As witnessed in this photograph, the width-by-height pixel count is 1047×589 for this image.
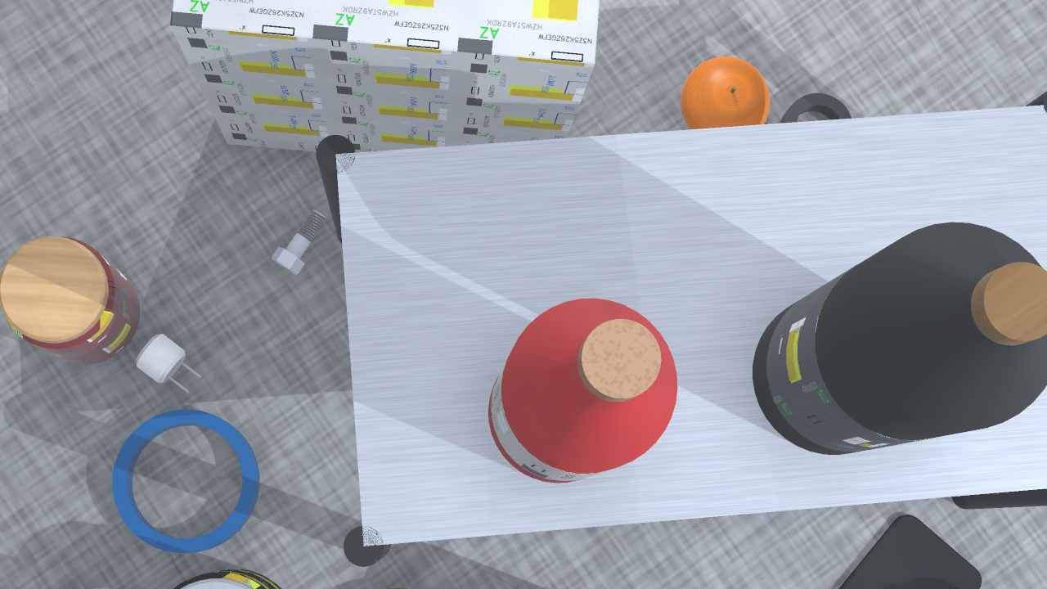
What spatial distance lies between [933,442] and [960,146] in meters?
0.167

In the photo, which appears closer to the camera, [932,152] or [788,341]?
[788,341]

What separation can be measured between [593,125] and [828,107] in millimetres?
164

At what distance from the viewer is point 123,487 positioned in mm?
1173

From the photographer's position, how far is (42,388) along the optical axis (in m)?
1.203

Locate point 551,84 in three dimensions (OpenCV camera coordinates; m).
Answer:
(0.016, -0.119, 1.005)

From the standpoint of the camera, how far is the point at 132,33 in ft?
4.064

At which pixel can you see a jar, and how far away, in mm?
(69, 300), 1084 mm

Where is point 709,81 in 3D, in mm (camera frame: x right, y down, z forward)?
(126, -144, 1204)

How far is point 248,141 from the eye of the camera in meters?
1.217

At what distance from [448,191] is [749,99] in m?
0.307

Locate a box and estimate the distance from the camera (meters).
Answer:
(389,69), 1.000 meters

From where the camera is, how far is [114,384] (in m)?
1.206

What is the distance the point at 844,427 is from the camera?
0.843m

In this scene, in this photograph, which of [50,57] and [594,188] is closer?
[594,188]

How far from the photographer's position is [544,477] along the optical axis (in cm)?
91.2

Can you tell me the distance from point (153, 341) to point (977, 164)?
546mm

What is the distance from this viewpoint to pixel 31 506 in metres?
1.192

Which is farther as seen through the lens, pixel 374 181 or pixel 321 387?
pixel 321 387
